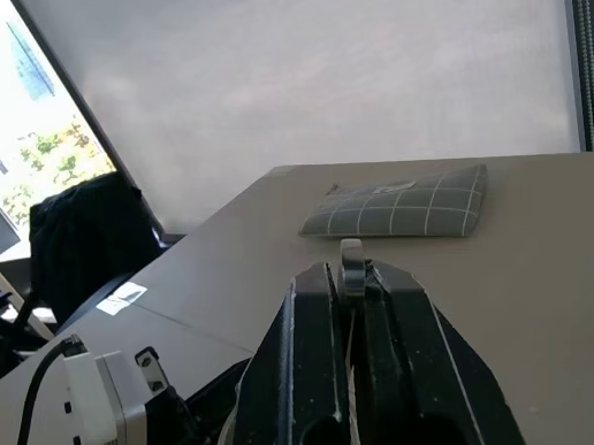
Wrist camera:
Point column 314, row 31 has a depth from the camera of 84 cm.
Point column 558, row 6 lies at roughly 61 cm from the camera.
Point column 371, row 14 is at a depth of 76 cm.
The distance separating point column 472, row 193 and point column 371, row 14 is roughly 42 cm.
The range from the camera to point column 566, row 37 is 63 cm.
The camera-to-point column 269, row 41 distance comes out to 90 cm.
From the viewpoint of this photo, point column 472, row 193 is 49 cm away.
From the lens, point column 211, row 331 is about 51 cm away.
